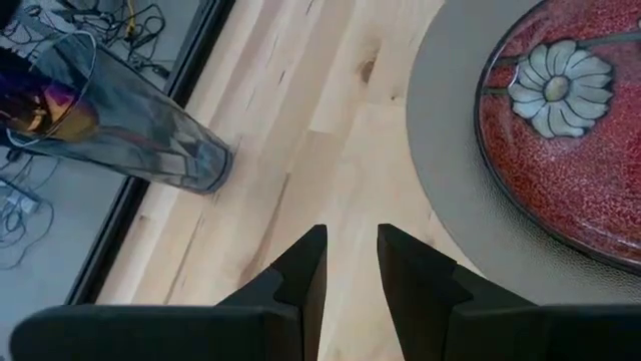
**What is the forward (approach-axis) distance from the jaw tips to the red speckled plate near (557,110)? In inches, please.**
5.2 in.

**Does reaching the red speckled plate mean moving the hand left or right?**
Right.

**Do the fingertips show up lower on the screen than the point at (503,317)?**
No.

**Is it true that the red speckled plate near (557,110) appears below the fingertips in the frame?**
No.

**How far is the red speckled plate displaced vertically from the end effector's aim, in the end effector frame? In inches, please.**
Up 1.1 in.

